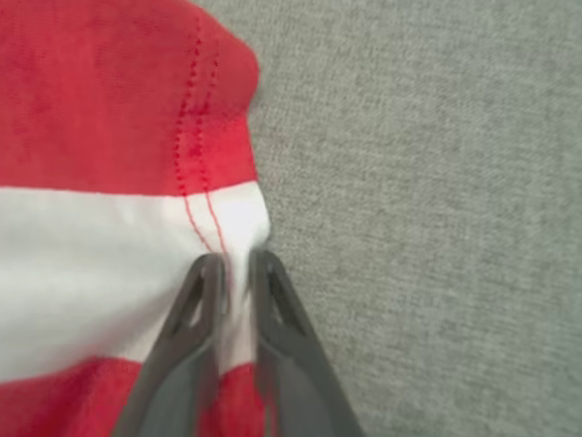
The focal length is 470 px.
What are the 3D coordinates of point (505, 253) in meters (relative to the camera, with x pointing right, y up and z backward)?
(0.041, -0.007, -0.097)

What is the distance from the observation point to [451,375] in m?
0.09

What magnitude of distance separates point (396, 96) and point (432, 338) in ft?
0.17

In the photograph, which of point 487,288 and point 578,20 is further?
point 578,20

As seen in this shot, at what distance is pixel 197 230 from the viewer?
0.10 m

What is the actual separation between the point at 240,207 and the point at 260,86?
0.03 m

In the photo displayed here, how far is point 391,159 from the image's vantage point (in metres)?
0.10

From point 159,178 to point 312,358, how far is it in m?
0.05

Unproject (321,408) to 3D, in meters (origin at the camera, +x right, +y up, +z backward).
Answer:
(0.004, -0.025, -0.062)

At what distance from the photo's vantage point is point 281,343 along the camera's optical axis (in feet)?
0.23

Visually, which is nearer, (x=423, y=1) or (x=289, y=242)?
(x=289, y=242)

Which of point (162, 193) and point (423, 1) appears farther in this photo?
point (423, 1)

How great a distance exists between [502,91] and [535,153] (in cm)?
1.6

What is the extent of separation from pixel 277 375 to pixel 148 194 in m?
0.05

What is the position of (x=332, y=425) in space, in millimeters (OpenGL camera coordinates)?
(5, -26, -60)

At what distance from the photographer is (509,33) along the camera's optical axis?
4.62 inches

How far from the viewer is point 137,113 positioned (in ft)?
0.33

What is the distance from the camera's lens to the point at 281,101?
108mm

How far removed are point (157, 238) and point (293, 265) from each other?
0.093 ft

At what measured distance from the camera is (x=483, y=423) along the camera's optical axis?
0.09 metres

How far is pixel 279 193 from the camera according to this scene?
10.0 centimetres
